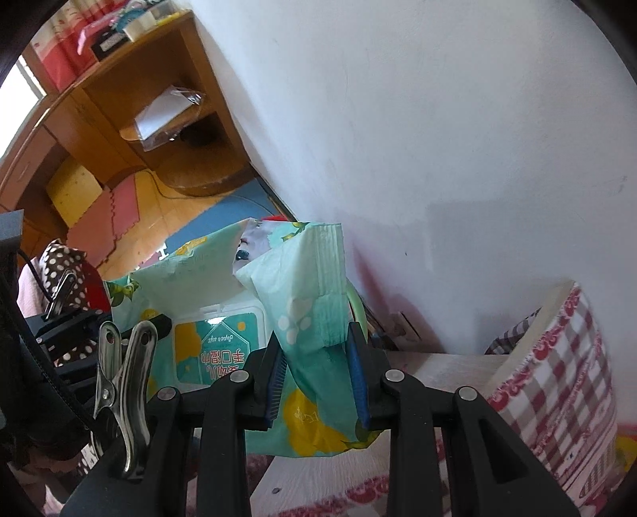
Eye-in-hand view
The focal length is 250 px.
Estimate the real-world distance between pixel x=501, y=403 and pixel x=456, y=186.
15.8 cm
Pixel x=358, y=401: less than 10 cm from camera? Yes or no?
yes
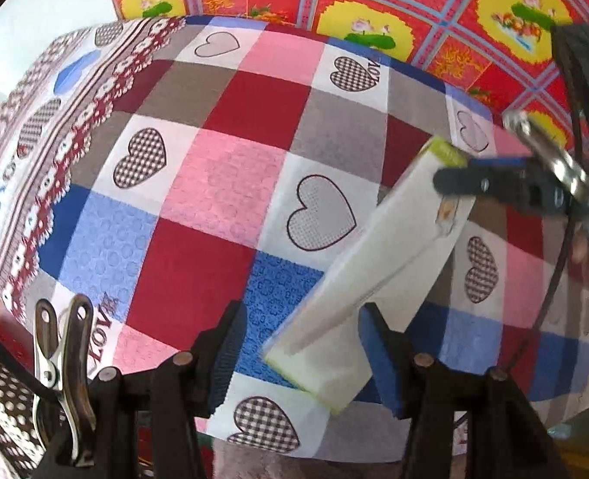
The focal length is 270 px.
Estimate the real-world distance between pixel x=480, y=311 and pixel x=505, y=154.
19.3 cm
Pixel x=438, y=191: less than 30 cm from camera? Yes or no?
yes
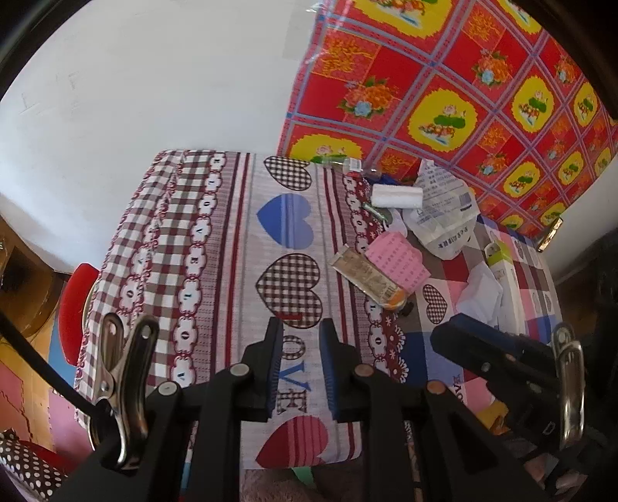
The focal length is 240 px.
Estimate the real-world distance between pixel x=421, y=353 and pixel x=216, y=141.
40.4 cm
Pixel x=421, y=353: less than 41 cm from camera? Yes or no?
yes
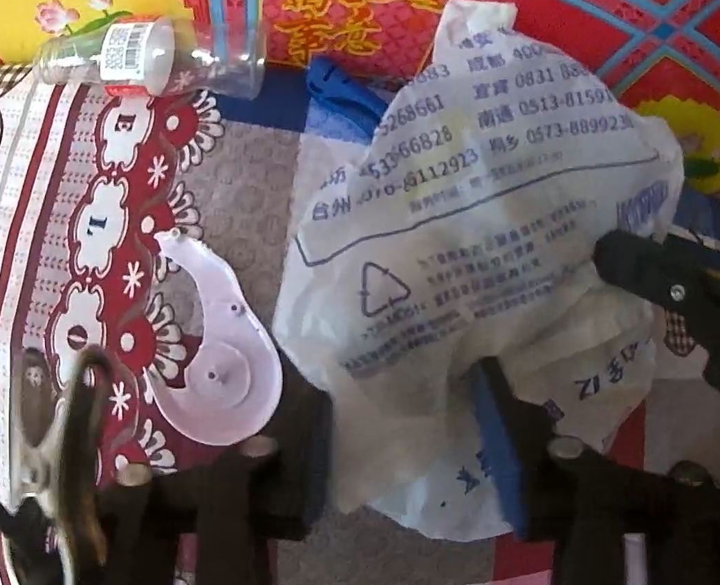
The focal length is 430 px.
Estimate the real-world distance between pixel x=542, y=444 and pixel x=544, y=479.
0.9 cm
Pixel x=690, y=276: less than 23 cm from camera? Yes or no?
yes
